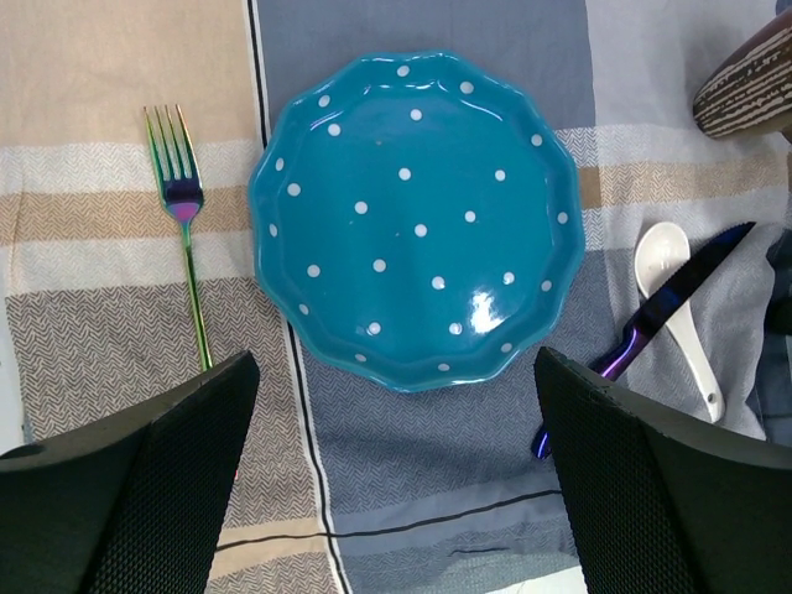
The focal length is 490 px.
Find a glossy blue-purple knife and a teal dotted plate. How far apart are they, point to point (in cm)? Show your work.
Glossy blue-purple knife: pixel (661, 306), depth ~ 31.2 cm
Teal dotted plate: pixel (413, 197), depth ~ 28.6 cm
Offset in the image plane ~ 17.4 cm
Depth offset = 31.2 - 28.6 = 2.6 cm
Distance = sqrt(offset in the image plane**2 + depth offset**2) = sqrt(17.4**2 + 2.6**2) = 17.6 cm
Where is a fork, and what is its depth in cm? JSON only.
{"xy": [180, 188], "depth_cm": 26.6}
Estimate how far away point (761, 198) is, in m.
0.331
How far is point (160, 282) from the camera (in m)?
0.263
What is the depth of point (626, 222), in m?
0.312
